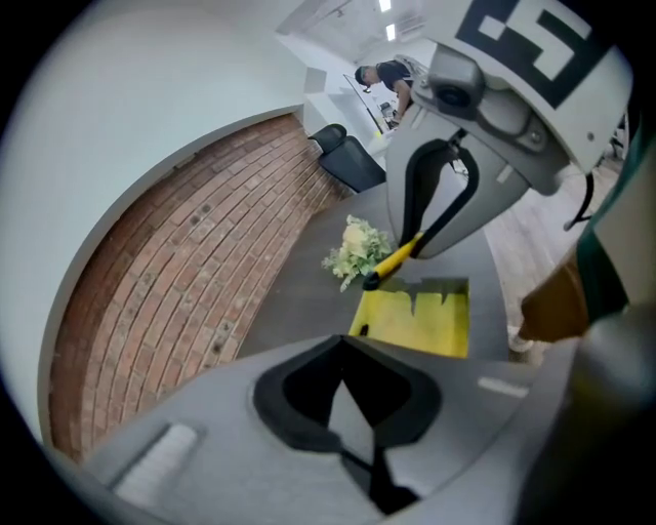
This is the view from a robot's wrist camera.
Let me know the depth of the box near (425, 319). Give it in inches. Round it. Leave out the unit. Answer: 10
Tell me: pixel (375, 323) or pixel (315, 208), which is nearer the camera? Answer: pixel (375, 323)
As seen in the photo, which lies farther from the camera: pixel (402, 344) or pixel (278, 281)? Answer: pixel (278, 281)
How far is pixel (356, 334) from where the picture was taken? Give it in inches. Round it. Leave out the unit. Answer: 11
i need the depth for pixel (224, 189)
Give it in inches. Round it. Leave out the unit. Answer: 24
What's the 3D distance pixel (224, 189) to the box near (425, 319)? Give it in inches. Round it. Leave out the unit. Answer: 34
Tell me how far it is between pixel (402, 344) and pixel (356, 334). Give it in inches. Round it. Leave out the unit. Answer: 3
What's the range from the camera to pixel (224, 311)? Give it in inches. Round it. Leave out the unit. Answer: 22
